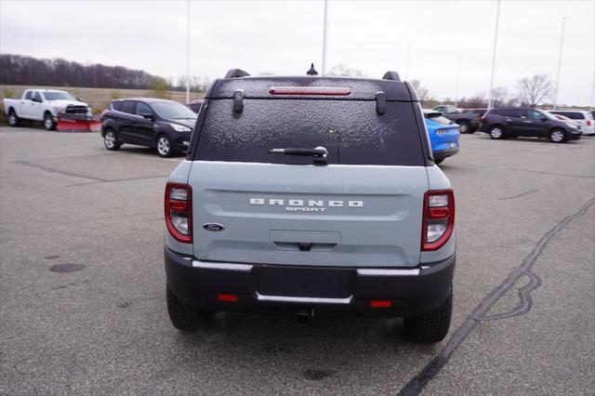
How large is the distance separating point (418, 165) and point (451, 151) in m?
10.6

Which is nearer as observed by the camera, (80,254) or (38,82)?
(80,254)

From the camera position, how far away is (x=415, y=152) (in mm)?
2938

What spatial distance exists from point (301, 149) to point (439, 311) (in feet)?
4.82

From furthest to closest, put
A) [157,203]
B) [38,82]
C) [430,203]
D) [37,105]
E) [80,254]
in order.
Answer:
[38,82] > [37,105] > [157,203] > [80,254] > [430,203]

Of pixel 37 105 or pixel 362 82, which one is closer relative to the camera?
pixel 362 82

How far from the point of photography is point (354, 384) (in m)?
2.98

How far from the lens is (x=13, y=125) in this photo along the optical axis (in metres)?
27.6

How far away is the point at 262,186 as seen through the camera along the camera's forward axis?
2.85 m

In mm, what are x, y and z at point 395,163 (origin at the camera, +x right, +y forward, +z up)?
(583, 2912, 207)

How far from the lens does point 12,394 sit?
280 cm

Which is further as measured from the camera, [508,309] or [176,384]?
[508,309]

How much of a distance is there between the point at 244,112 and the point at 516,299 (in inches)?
119

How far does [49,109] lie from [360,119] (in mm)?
25758

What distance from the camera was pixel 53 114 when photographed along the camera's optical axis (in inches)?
976

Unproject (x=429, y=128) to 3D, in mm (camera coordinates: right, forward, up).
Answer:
(3348, 12383, 1750)

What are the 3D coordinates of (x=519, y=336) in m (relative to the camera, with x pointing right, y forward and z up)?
(1.65, 3.65, -1.03)

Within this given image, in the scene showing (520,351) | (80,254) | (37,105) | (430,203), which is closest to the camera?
(430,203)

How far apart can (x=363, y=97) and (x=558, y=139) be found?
26288 mm

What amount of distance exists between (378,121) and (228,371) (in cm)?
183

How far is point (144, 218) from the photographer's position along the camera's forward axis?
23.6 feet

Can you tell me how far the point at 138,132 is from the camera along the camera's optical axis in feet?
50.8

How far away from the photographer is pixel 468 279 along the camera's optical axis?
4.92 meters
